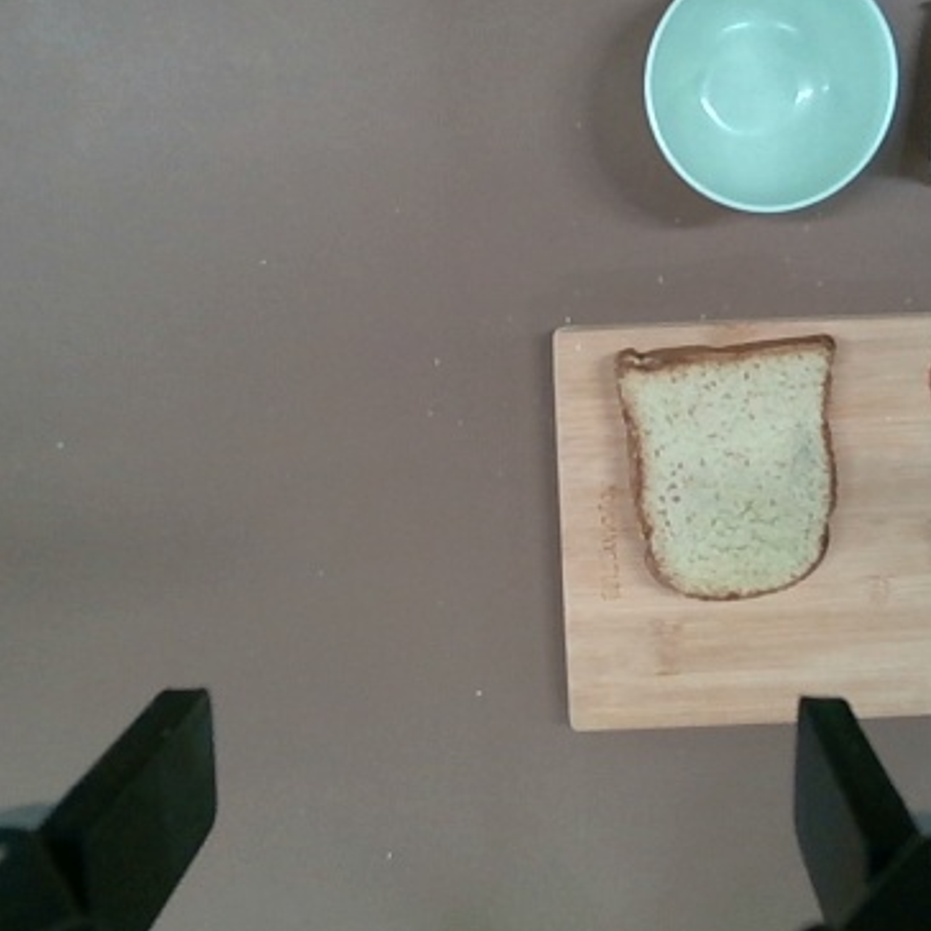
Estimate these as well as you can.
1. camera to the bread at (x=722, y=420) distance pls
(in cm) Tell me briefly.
Maybe 52.7 centimeters.
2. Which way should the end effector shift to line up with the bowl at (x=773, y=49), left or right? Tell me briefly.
Right, I think.
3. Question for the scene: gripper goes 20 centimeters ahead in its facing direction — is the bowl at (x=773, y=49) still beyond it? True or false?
true
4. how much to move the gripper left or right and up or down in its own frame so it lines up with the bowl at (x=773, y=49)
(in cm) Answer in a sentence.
The in-plane displacement from the gripper axis to the bowl at (x=773, y=49) amounts to 11.2 centimeters to the right and 17.5 centimeters up.
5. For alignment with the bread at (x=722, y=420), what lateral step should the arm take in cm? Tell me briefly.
For the bread at (x=722, y=420): 9.0 centimeters to the right.
